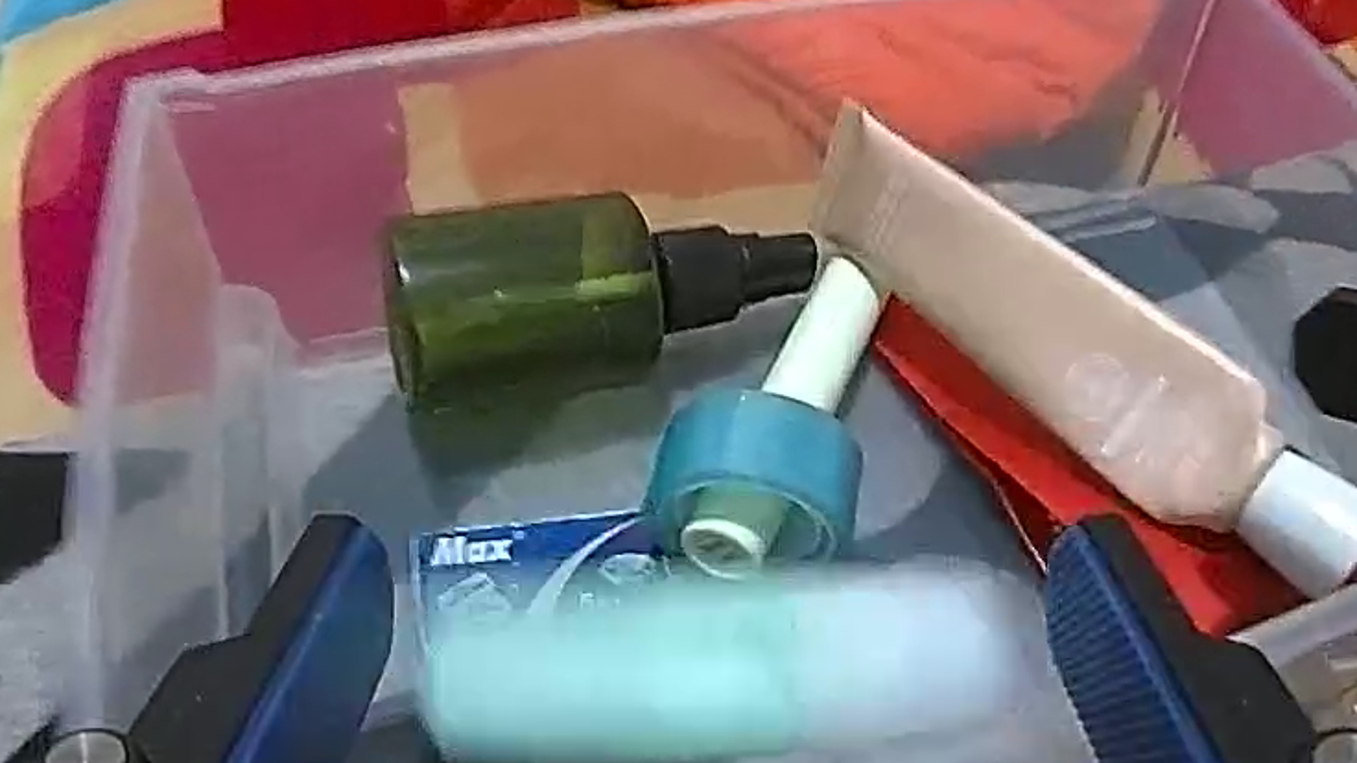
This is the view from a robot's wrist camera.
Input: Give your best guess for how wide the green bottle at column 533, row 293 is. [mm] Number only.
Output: 39
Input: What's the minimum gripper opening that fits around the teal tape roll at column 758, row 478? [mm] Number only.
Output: 36
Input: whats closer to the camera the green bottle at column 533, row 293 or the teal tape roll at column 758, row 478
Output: teal tape roll
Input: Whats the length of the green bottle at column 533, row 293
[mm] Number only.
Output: 92
